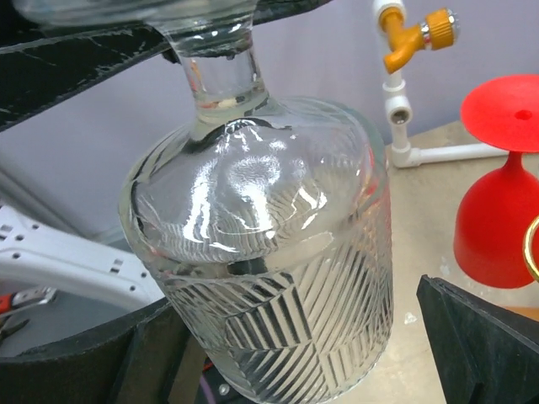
1. Say how far the tool tip is from the red goblet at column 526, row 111. In meters, please. Digits only.
0.176
